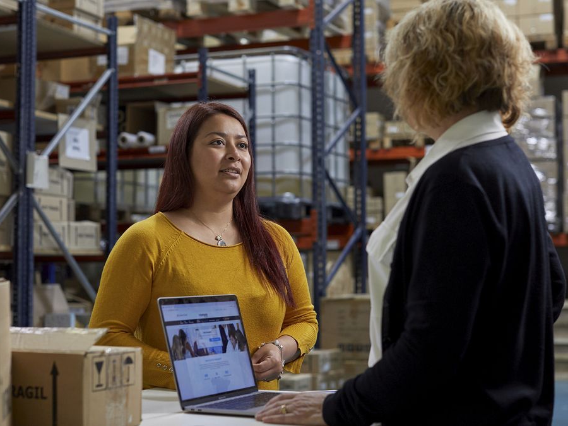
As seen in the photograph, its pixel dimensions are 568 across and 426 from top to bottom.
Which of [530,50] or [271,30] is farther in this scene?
[271,30]

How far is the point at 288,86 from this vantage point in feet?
23.3

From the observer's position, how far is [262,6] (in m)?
8.60

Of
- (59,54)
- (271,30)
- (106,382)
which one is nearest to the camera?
(106,382)

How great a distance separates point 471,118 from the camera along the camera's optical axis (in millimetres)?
1524

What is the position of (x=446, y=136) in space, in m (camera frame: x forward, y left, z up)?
(1.52, -0.30, 0.14)

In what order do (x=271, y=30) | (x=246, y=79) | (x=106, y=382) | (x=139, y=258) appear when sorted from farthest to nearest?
(x=271, y=30) → (x=246, y=79) → (x=139, y=258) → (x=106, y=382)

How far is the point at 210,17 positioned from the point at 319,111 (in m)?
2.89

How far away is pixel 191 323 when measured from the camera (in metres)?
1.98

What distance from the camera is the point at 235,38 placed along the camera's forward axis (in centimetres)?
963

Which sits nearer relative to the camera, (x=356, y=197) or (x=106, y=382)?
(x=106, y=382)

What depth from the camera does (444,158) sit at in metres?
1.46

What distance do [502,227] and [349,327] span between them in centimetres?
455

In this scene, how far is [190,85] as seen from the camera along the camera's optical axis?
22.3ft

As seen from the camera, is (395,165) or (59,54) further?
(395,165)

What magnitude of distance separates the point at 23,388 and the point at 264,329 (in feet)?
3.40

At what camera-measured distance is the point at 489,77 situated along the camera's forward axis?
1.51 metres

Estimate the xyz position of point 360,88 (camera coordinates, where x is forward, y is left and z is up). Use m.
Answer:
(7.41, -0.68, 1.11)

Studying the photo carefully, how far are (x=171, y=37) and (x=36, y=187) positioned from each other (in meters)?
3.07

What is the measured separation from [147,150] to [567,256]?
5866mm

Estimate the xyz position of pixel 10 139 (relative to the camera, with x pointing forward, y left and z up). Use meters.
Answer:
(4.71, 1.56, 0.42)

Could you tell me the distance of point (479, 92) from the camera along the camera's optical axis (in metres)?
1.51

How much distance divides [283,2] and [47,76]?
2.49m
